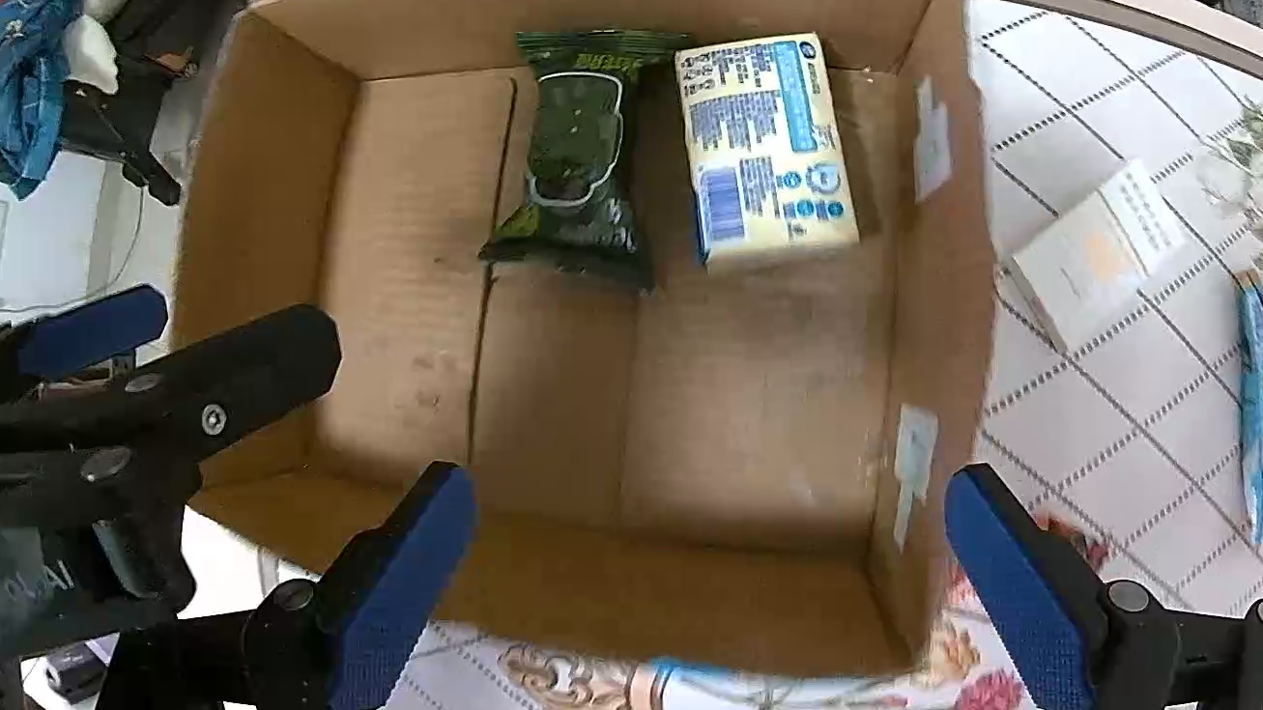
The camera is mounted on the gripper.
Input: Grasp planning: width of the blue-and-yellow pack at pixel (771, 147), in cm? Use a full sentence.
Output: To grasp the blue-and-yellow pack at pixel (771, 147), the gripper must open about 6.1 centimetres.
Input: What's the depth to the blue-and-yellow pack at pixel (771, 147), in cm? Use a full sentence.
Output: Seen from the camera, the blue-and-yellow pack at pixel (771, 147) lies at a depth of 22.4 centimetres.
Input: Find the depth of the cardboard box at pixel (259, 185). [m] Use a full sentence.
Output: From the lens, the cardboard box at pixel (259, 185) is about 0.244 metres away.
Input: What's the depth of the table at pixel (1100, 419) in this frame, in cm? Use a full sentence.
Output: The table at pixel (1100, 419) sits 25.2 centimetres from the camera.
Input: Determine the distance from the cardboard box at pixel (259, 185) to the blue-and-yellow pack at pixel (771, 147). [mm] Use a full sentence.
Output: The distance from the cardboard box at pixel (259, 185) to the blue-and-yellow pack at pixel (771, 147) is 260 millimetres.
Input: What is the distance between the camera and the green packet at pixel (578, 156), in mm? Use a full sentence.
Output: In camera coordinates, the green packet at pixel (578, 156) has a depth of 237 millimetres.
